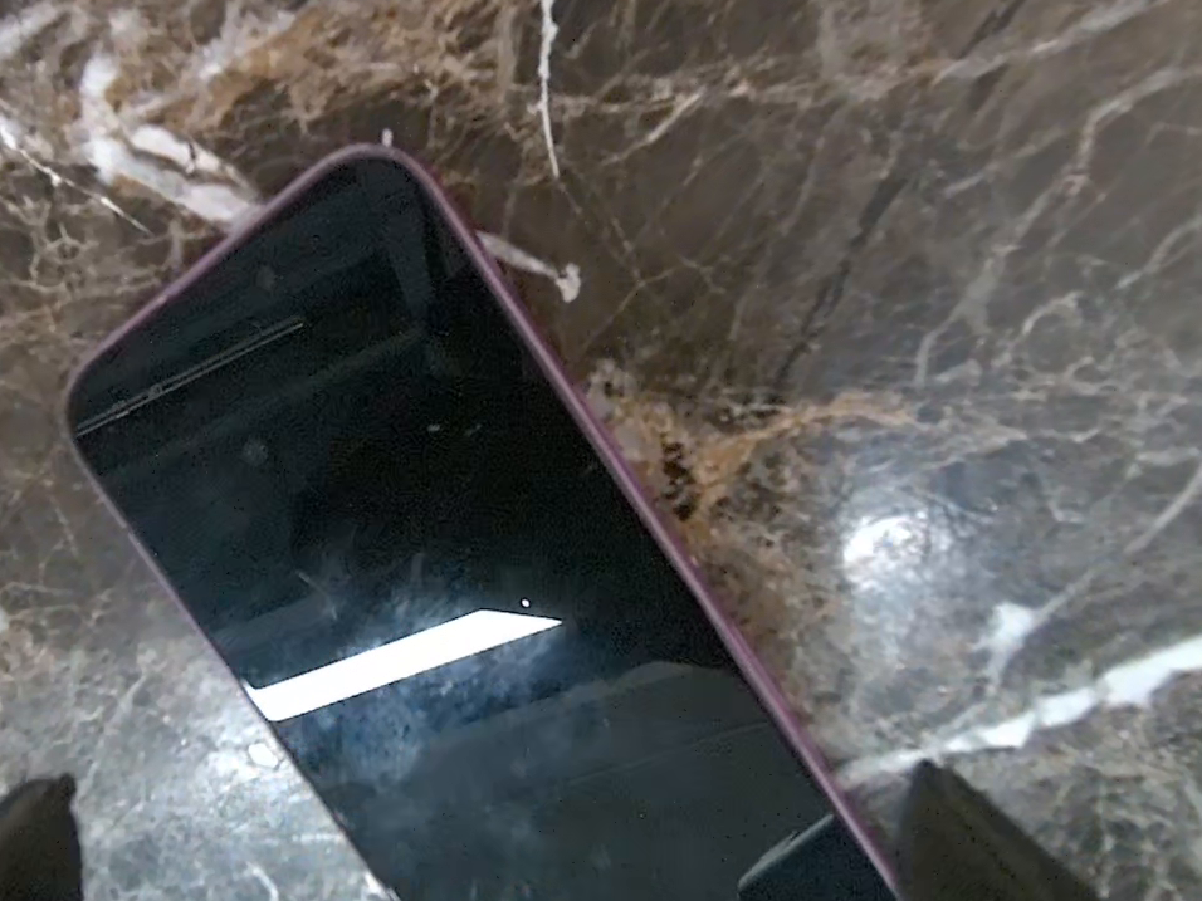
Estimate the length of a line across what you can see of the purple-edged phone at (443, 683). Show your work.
True size ≈ 7.0 cm
Opposite edges: (305, 779), (665, 531)
Size in pixels = √((665 − 305)² + (779 − 531)²) = 437 px
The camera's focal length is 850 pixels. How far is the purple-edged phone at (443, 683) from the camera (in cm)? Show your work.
Distance from the camera = focal length × true size ÷ size in pixels = 850 × 7.0 ÷ 437 = 13.6 cm
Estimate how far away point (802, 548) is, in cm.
13.0
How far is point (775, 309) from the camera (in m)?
0.125
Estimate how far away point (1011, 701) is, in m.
0.129
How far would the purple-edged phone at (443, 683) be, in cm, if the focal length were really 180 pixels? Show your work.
Distance from the camera = focal length × true size ÷ size in pixels = 180 × 7.0 ÷ 437 = 2.9 cm
